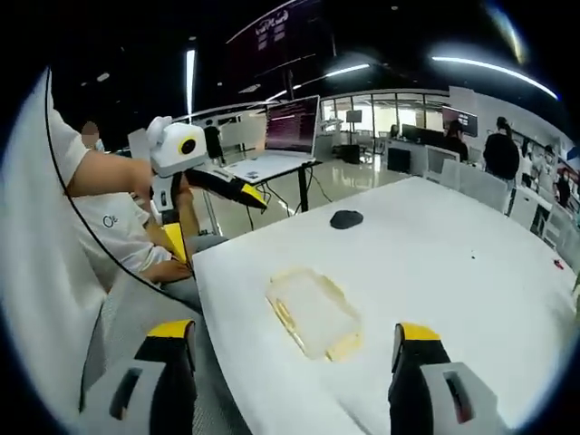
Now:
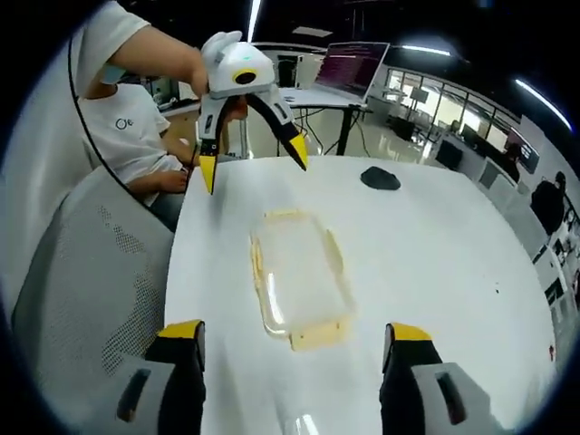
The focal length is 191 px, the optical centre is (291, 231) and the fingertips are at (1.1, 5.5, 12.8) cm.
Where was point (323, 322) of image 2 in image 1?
[344, 336]
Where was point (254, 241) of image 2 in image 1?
[273, 302]
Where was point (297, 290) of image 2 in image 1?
[318, 323]
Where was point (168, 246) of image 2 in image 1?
[202, 326]
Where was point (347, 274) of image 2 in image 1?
[348, 300]
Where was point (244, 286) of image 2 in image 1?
[280, 335]
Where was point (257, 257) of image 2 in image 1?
[284, 311]
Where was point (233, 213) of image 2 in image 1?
[245, 287]
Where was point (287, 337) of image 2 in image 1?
[324, 354]
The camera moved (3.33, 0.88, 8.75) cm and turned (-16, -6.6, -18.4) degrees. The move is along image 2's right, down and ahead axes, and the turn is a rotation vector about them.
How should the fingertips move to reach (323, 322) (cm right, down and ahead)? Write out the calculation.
In image 1: (344, 336)
Lens distortion: too large to triangulate
Estimated depth ≈ 19.6 cm
Right of the camera ≈ 3.6 cm
Down from the camera ≈ 10.2 cm
Offset = (right, down, depth) - fingertips = (3.6, 10.2, 19.6) - (1.1, 5.5, 12.8) = (2.5, 4.7, 6.8) cm
If I closed now, would that point be between the fingertips? no
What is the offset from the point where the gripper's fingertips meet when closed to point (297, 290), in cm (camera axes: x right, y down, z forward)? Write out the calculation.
In image 1: (318, 323)
Lens distortion: too large to triangulate
Estimated depth ≈ 22.2 cm
Right of the camera ≈ 0.8 cm
Down from the camera ≈ 7.1 cm
Offset = (right, down, depth) - fingertips = (0.8, 7.1, 22.2) - (1.1, 5.5, 12.8) = (-0.3, 1.6, 9.4) cm
If I closed now, would that point be between the fingertips? no
